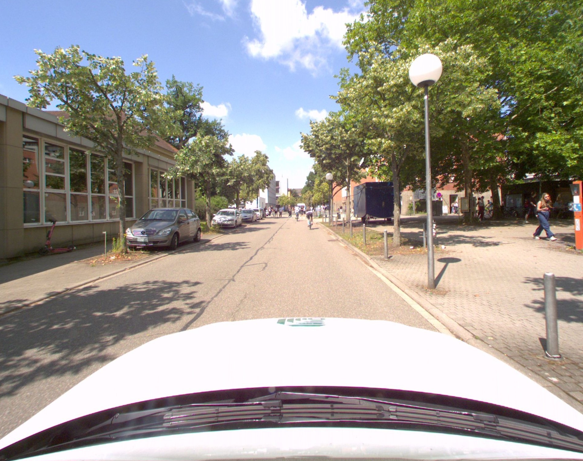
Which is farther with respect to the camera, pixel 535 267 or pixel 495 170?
pixel 495 170

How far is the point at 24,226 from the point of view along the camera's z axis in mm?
9665

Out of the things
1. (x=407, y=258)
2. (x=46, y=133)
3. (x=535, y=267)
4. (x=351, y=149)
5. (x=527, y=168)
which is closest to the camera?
(x=535, y=267)

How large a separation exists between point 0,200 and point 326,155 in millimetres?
14077

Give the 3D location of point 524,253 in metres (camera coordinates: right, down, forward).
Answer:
(5.90, 0.57, 7.46)

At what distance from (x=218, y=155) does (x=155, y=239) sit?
9.21 meters

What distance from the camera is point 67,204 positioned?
11.8 meters

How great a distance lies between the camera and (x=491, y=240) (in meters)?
10.1

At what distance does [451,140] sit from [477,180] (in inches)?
557

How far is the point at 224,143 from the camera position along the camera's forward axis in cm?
1818

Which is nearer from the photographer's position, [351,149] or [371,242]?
[371,242]

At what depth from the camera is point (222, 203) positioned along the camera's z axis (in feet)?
118

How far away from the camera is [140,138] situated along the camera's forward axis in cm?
971

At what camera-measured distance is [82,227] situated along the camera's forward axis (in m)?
12.4

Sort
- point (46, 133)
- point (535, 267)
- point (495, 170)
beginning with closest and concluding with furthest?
point (535, 267) → point (46, 133) → point (495, 170)

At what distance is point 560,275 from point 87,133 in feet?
40.9

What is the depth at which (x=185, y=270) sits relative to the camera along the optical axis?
24.8 feet

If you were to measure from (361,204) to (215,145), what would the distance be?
11.3 metres

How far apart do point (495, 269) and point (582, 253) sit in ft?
10.1

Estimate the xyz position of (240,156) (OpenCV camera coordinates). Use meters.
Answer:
(-4.78, -6.87, 27.35)

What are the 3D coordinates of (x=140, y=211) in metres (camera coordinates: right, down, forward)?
(-8.30, -1.07, 16.53)

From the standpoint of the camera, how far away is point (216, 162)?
19.4 m
